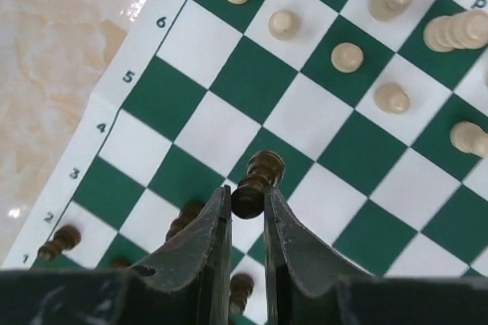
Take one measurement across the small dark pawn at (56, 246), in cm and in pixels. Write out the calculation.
Physical span ≈ 2.7 cm
Endpoints: (43, 260), (75, 228)
Apparent span = sqrt((75 - 43)^2 + (260 - 228)^2) = 45 px
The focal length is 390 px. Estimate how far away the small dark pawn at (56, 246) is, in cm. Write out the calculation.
Distance = focal length * physical span / apparent span = 390 * 2.7 / 45 = 23.4 cm
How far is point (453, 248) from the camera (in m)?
0.227
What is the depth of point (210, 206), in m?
0.118
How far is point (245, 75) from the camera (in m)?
0.220
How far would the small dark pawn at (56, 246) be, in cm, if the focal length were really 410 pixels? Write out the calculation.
Distance = focal length * physical span / apparent span = 410 * 2.7 / 45 = 24.6 cm
